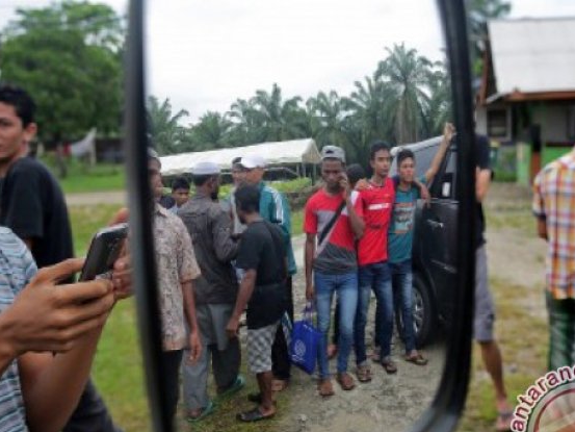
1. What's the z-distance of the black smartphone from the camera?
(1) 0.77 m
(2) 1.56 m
2
